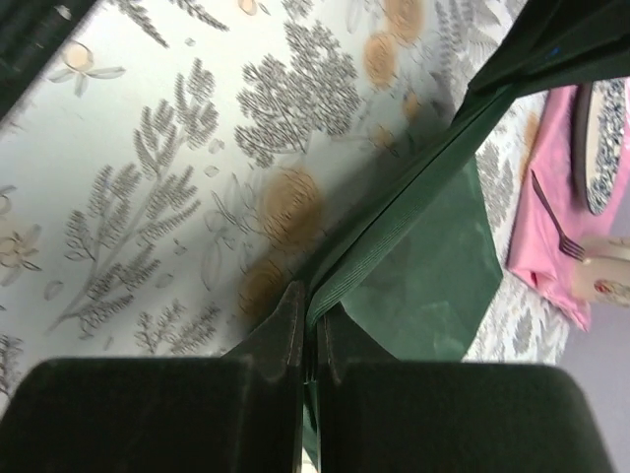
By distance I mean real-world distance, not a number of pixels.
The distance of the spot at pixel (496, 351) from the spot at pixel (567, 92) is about 298 mm.
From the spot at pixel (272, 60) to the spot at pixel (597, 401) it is 662 mm.
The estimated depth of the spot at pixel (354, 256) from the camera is 136 mm.
